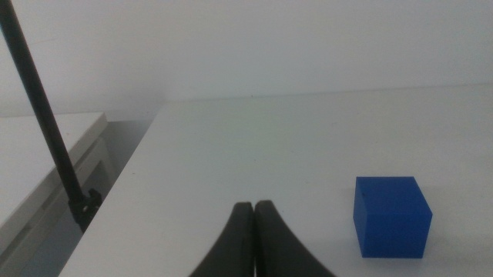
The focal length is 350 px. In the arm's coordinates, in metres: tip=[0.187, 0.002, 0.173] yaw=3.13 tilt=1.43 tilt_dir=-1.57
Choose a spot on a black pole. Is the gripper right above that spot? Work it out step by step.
Black pole: at (79, 202)
Going straight down, the gripper lands: below the image
Offset right in the image ≈ -0.237 m
Offset up in the image ≈ 0.276 m
Image right, in the arm's axes = (cos(yaw), sin(yaw)) = (cos(3.13), sin(3.13)) = (-1.000, 0.012)
Image up, in the arm's axes = (-sin(yaw), cos(yaw)) = (-0.012, -1.000)
Move = offset right × image right + offset up × image up = -0.237 × (-1.000, 0.012) + 0.276 × (-0.012, -1.000) = (0.234, -0.279) m
Goal = tip + move = (0.187, 0.002) + (0.234, -0.279) = (0.421, -0.277) m
Length of the move = √(0.234² + (-0.279)²) = 0.364 m
Lined up (within 0.02 m)? 0.364 ≥ 0.02, so no
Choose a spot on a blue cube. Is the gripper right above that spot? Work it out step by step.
Blue cube: at (393, 215)
Going straight down, the gripper lands: below the image
Offset right in the image ≈ 0.106 m
Offset up in the image ≈ 0.124 m
Image right, in the arm's axes = (cos(yaw), sin(yaw)) = (cos(3.13), sin(3.13)) = (-1.000, 0.012)
Image up, in the arm's axes = (-sin(yaw), cos(yaw)) = (-0.012, -1.000)
Move = offset right × image right + offset up × image up = 0.106 × (-1.000, 0.012) + 0.124 × (-0.012, -1.000) = (-0.107, -0.123) m
Goal = tip + move = (0.187, 0.002) + (-0.107, -0.123) = (0.080, -0.121) m
Length of the move = √((-0.107)² + (-0.123)²) = 0.163 m
Lined up (within 0.02 m)? 0.163 ≥ 0.02, so no
